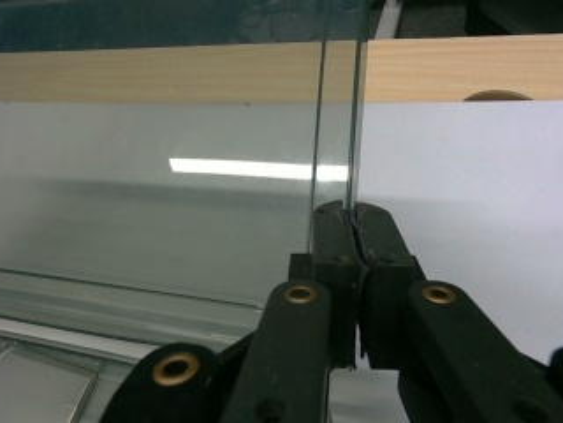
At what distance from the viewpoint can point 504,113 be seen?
0.18m

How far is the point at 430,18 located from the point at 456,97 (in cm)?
137.0

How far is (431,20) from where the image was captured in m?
1.35

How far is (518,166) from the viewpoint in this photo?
0.16 meters

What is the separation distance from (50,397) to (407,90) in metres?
0.24

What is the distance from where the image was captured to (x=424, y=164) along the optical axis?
177 mm

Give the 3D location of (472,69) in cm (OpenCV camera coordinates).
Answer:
(12.5, -9.3, 24.0)

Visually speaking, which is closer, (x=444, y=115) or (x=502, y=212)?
(x=502, y=212)

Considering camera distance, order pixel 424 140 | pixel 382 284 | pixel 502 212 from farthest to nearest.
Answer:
pixel 424 140 → pixel 502 212 → pixel 382 284

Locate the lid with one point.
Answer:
[336, 133]

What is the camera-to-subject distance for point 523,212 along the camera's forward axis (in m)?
0.15

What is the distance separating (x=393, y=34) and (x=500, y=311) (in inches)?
53.98

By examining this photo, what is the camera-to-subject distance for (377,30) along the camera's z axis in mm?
1332

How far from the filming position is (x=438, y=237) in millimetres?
154

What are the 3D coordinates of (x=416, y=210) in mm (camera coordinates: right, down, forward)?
(60, 0, 164)

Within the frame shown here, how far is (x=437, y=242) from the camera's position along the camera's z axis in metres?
0.15

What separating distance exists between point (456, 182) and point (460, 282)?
4.9cm

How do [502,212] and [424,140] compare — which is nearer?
[502,212]
